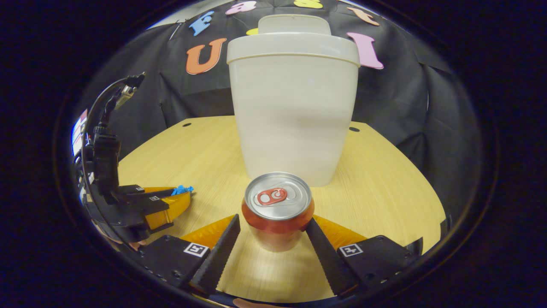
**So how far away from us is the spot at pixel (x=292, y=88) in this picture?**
Approx. 163 mm.

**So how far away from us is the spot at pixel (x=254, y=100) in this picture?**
Approx. 183 mm.

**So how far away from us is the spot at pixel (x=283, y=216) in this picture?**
Approx. 101 mm.

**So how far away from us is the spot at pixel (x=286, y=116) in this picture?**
Approx. 192 mm.

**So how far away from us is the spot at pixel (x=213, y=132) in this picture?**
Approx. 507 mm.

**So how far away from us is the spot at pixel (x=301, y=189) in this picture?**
Approx. 121 mm.

